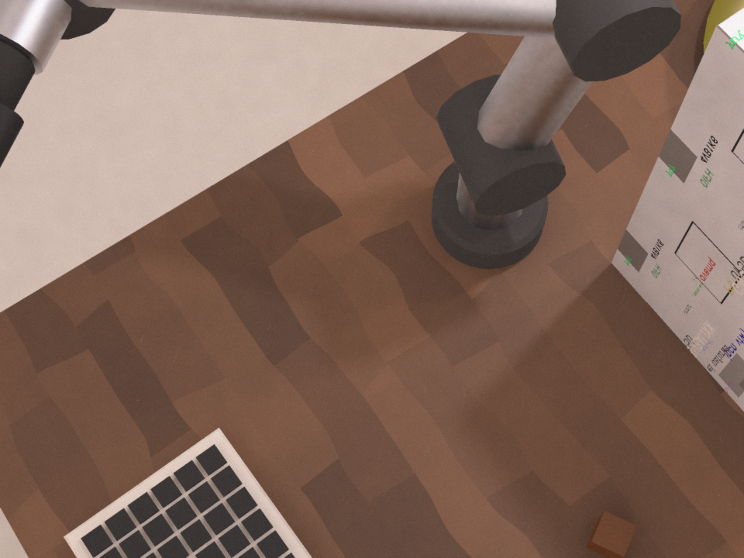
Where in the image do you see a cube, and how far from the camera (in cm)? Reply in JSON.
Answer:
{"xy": [611, 535], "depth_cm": 79.3}

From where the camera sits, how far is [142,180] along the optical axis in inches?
70.02

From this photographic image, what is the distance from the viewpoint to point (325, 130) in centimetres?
94.4

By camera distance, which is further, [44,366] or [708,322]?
[44,366]

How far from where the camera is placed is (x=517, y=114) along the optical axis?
738mm

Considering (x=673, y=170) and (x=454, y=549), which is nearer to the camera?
(x=673, y=170)

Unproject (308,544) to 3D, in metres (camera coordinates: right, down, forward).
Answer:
(-0.044, 0.186, 0.817)

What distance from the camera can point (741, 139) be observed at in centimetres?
64.9

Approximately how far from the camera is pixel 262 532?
2.635 feet

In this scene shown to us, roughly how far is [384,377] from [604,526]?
19.0 cm

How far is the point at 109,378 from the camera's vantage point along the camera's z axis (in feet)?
2.840

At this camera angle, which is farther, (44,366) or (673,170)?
(44,366)

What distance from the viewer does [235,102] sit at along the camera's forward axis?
1.830 meters

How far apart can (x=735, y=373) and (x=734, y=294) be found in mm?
88

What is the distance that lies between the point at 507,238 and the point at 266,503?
26.1 centimetres

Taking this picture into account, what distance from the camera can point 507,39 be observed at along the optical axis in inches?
38.43

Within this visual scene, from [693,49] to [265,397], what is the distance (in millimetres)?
458

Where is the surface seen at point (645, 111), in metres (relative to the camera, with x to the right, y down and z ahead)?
(0.222, -0.137, 0.948)
